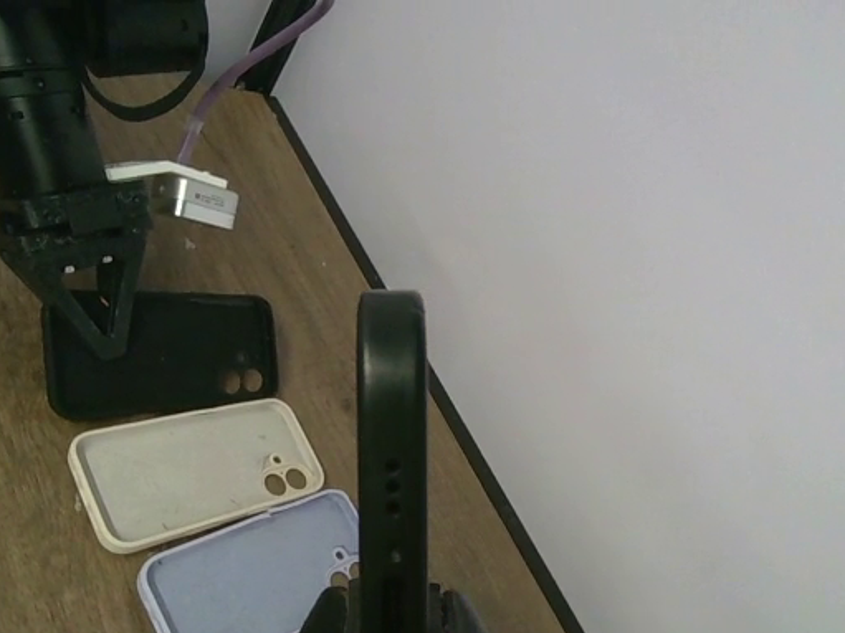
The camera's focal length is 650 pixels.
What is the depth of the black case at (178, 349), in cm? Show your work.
Actual size ≈ 16.0 cm
Endpoints: (45, 363), (276, 340)
Size in pixels = sqrt((276 - 45)^2 + (363 - 340)^2) = 232 px
Distance from the camera = focal length * actual size / size in pixels = 650 * 16.0 / 232 = 44.8 cm
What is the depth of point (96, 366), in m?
0.389
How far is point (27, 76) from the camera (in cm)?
31.2
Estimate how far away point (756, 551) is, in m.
0.436
